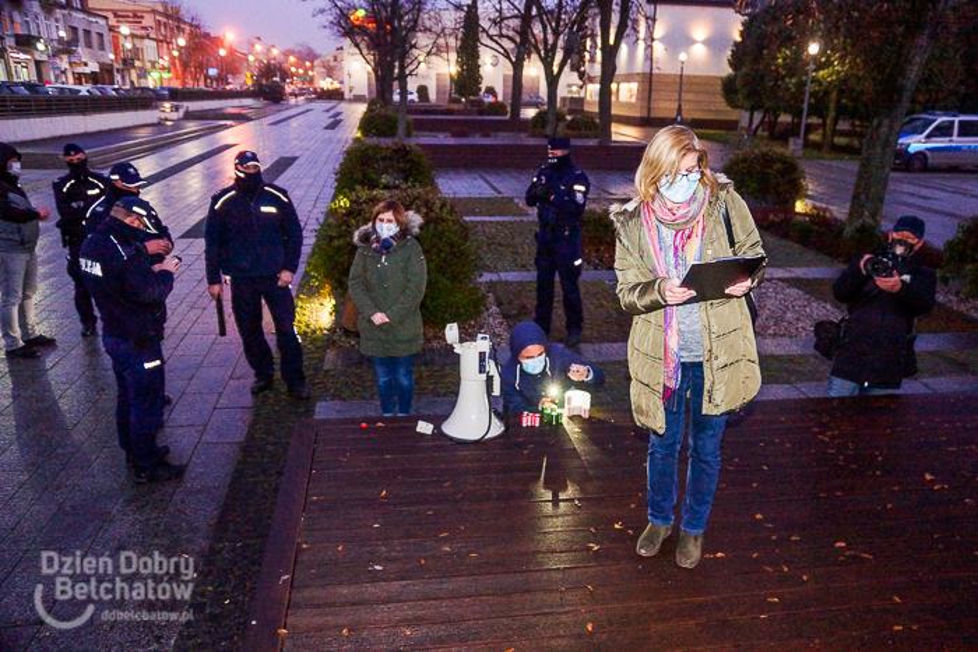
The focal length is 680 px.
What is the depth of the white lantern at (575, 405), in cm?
492.6
